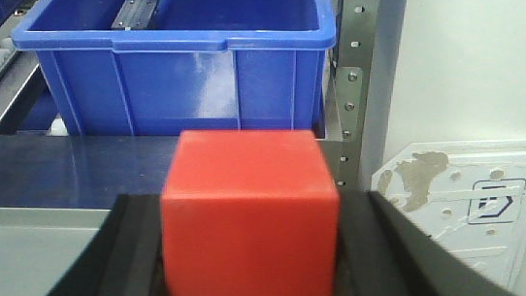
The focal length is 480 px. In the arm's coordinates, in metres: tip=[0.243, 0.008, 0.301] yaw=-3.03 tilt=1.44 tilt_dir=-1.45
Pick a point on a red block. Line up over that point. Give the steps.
Red block: pixel (248, 233)
Where the gripper would land: (246, 216)
Error right in the picture ~ 0.001 m
Error up in the picture ~ -0.026 m
Picture right, in the arm's axes = (cos(yaw), sin(yaw)) = (cos(-3.03), sin(-3.03)) = (-0.994, -0.111)
Picture up, in the arm's axes = (-sin(yaw), cos(yaw)) = (0.111, -0.994)
Move = error right * picture right + error up * picture up = 0.001 * (-0.994, -0.111) + (-0.026) * (0.111, -0.994) = (-0.004, 0.026) m
Goal = tip + move = (0.243, 0.008) + (-0.004, 0.026) = (0.239, 0.034) m
Length of the move = sqrt((-0.004)**2 + 0.026**2) = 0.026 m
Lined up to begin with (within 0.02 m)? 0.026 >= 0.02, so no
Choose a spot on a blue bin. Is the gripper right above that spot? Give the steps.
Blue bin: pixel (189, 64)
Where the gripper would land: (246, 216)
Error right in the picture ~ -0.065 m
Error up in the picture ~ 0.376 m
Picture right, in the arm's axes = (cos(yaw), sin(yaw)) = (cos(-3.03), sin(-3.03)) = (-0.994, -0.111)
Picture up, in the arm's axes = (-sin(yaw), cos(yaw)) = (0.111, -0.994)
Move = error right * picture right + error up * picture up = -0.065 * (-0.994, -0.111) + 0.376 * (0.111, -0.994) = (0.106, -0.367) m
Goal = tip + move = (0.243, 0.008) + (0.106, -0.367) = (0.349, -0.359) m
Length of the move = sqrt(0.106**2 + (-0.367)**2) = 0.382 m
Lined up (within 0.02 m)? 0.382 >= 0.02, so no
